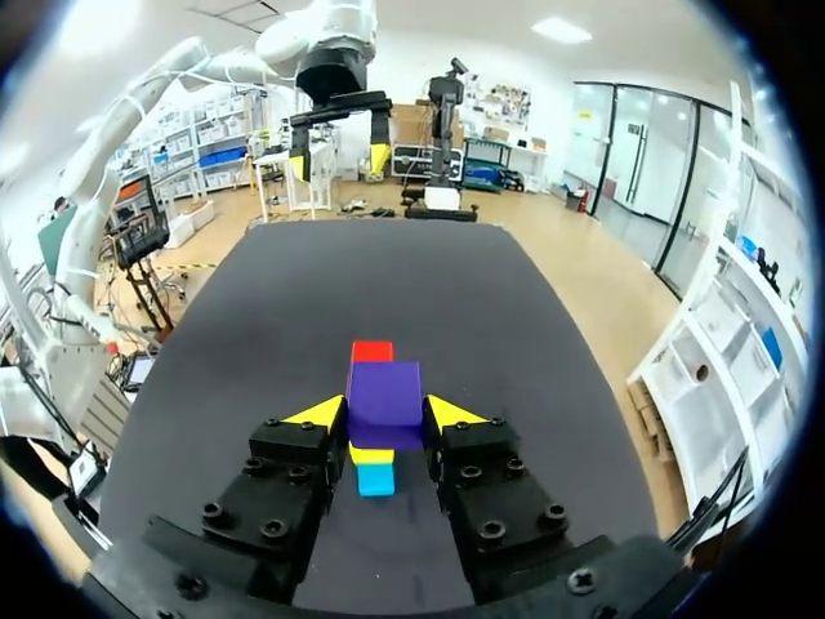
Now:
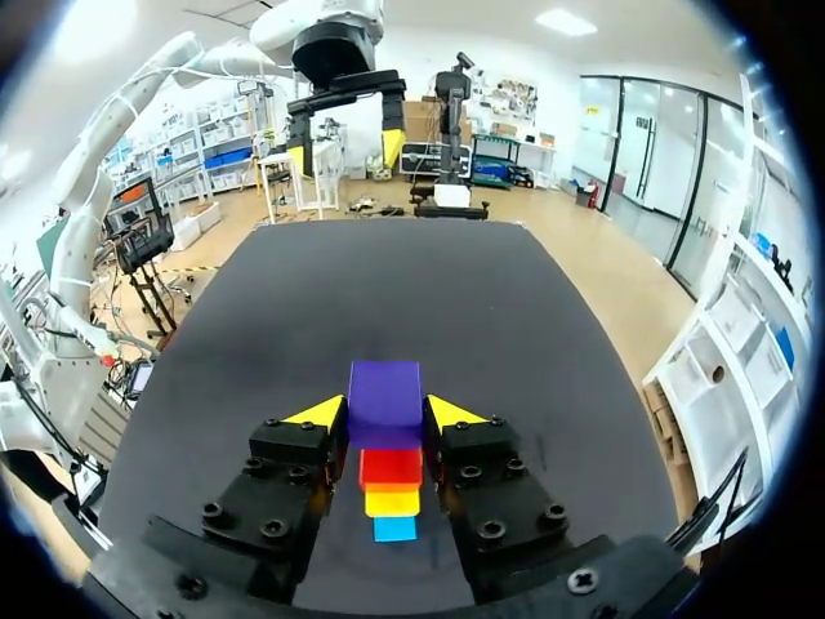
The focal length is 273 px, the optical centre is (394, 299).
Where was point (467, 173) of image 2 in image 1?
[458, 176]
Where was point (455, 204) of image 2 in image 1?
[445, 207]
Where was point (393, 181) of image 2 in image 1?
[385, 182]
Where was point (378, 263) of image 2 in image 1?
[366, 260]
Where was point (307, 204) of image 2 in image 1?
[300, 204]
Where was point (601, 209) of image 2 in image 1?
[591, 213]
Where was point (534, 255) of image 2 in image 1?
[511, 255]
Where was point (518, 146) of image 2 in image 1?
[510, 150]
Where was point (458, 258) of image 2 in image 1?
[439, 256]
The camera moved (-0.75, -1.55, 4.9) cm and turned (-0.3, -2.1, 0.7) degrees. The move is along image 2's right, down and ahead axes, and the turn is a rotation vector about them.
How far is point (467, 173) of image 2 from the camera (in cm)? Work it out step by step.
Same point in image 1: (458, 176)
Lens distortion: too large to triangulate
Depth by eye: about 338.0 cm
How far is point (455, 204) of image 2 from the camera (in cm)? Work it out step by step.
Same point in image 1: (445, 207)
Lens distortion: small
Without the rotation = (445, 207) rotated by (0.3, 2.1, -0.7) degrees = (454, 204)
Shift in x = 454 - 455 = -1 px, too small to triangulate
Depth by eye: about 228.3 cm
